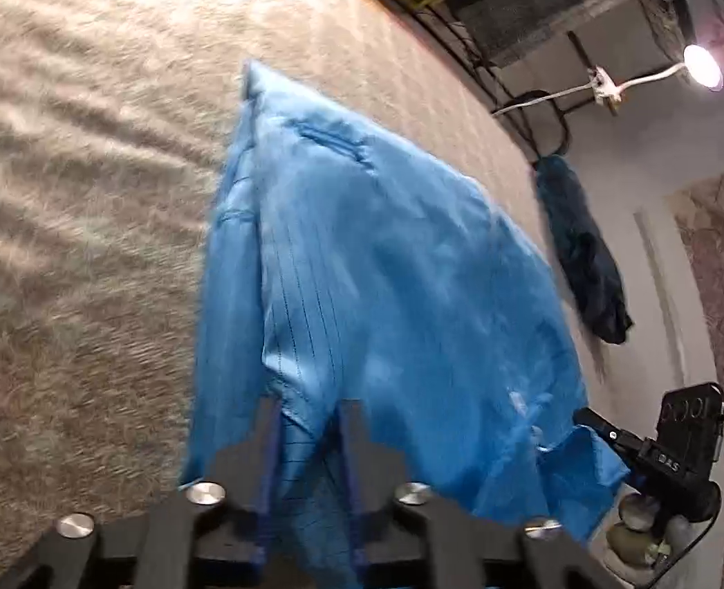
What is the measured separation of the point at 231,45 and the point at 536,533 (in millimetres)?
274

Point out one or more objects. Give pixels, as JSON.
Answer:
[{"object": "blue garment", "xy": [374, 282]}]

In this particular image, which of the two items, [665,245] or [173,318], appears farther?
[665,245]

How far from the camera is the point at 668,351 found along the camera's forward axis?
3.774ft

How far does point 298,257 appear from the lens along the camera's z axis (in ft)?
0.481

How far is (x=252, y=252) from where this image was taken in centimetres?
15.8

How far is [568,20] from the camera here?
2.494 feet

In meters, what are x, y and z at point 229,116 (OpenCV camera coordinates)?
(-0.066, -0.093, 0.202)

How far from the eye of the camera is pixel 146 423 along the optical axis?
0.423 feet

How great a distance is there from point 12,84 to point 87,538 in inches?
6.85

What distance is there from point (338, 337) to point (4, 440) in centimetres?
11.5

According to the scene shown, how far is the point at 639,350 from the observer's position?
4.023 ft

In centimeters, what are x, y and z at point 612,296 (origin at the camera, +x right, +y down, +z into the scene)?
(44.7, 0.1, 67.0)

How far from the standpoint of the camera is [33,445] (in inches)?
3.84

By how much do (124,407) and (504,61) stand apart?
111.3cm

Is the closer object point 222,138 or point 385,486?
point 385,486

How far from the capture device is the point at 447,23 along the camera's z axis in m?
1.034

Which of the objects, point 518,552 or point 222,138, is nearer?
point 518,552
